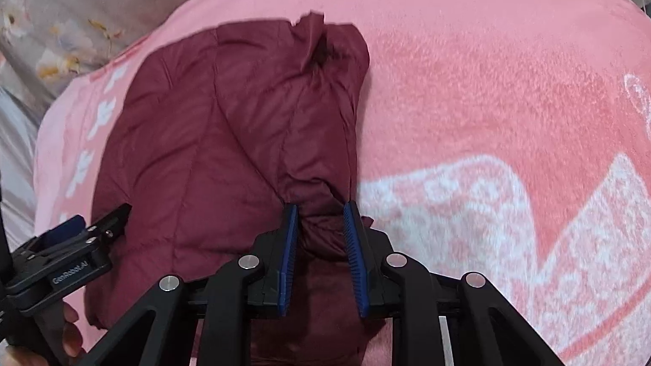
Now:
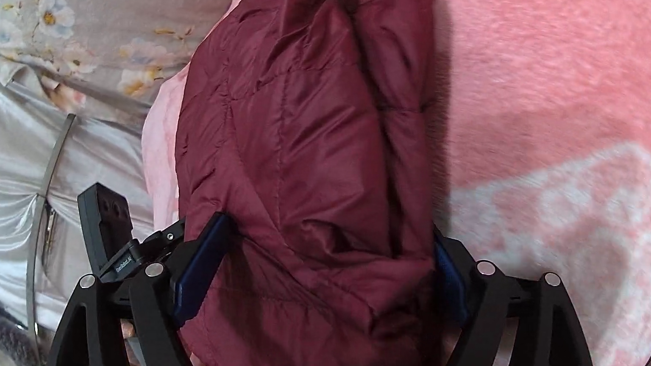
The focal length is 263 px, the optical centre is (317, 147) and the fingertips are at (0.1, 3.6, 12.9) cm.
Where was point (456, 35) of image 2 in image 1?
[371, 90]
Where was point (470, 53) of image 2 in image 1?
[379, 102]
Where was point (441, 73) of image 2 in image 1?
[360, 112]
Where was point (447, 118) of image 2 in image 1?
[360, 139]
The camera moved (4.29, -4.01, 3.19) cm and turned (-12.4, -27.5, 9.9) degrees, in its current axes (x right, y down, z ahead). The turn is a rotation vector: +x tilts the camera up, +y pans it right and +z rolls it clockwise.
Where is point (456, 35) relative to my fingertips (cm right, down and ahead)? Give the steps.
In image 1: (371, 90)
Lens distortion: too large to triangulate
Depth ≈ 11.9 cm
Right of the camera ≈ 7.6 cm
Down from the camera ≈ -6.0 cm
Offset = (right, down, depth) - fingertips = (7.6, -6.0, 11.9) - (0.1, 3.6, 12.9) = (7.5, -9.6, -1.0) cm
Would closing now pinch that exact spot? no
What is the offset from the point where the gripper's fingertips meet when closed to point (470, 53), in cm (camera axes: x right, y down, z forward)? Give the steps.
In image 1: (379, 102)
Lens distortion: too large to triangulate
Depth ≈ 11.1 cm
Right of the camera ≈ 7.8 cm
Down from the camera ≈ -4.8 cm
Offset = (right, down, depth) - fingertips = (7.8, -4.8, 11.1) - (0.1, 3.6, 12.9) = (7.7, -8.4, -1.8) cm
Would closing now pinch that exact spot? no
